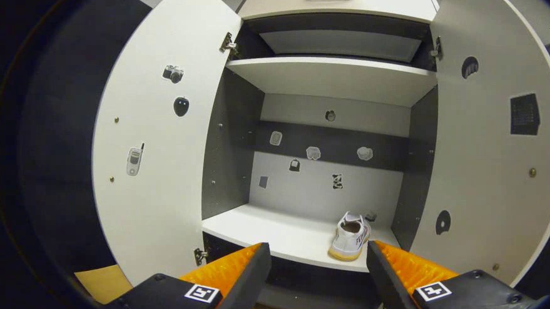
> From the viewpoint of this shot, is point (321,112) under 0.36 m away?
Nope.
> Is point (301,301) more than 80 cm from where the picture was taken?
Nope.
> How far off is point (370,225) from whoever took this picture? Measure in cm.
Around 53.7 cm.
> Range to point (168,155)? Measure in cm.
Around 33.5 cm.
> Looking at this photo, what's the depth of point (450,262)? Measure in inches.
Around 5.5 in.
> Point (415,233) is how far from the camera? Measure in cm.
Around 29.7 cm.
